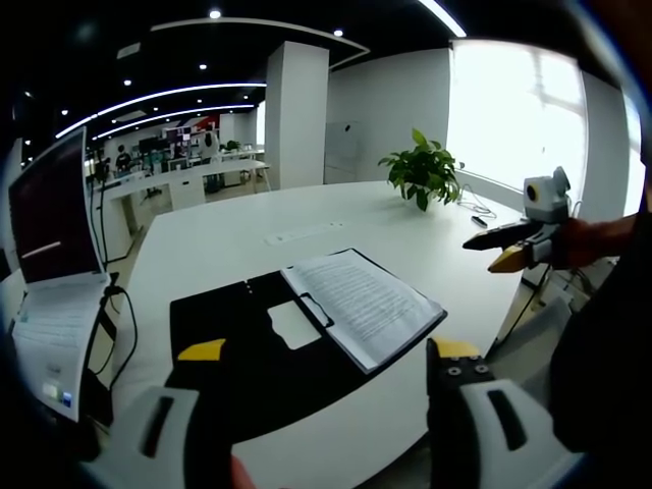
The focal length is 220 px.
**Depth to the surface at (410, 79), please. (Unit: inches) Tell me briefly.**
The range from the camera to the surface at (410, 79) is 82.4 in.

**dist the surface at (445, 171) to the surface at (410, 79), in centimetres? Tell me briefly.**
Measured in 3D, the distance from the surface at (445, 171) to the surface at (410, 79) is 230.8 cm.

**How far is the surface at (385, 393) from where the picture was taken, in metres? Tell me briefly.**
In camera coordinates, the surface at (385, 393) has a depth of 0.239 m.

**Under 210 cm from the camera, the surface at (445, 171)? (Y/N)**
Y

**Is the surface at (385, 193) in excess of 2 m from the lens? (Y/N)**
N

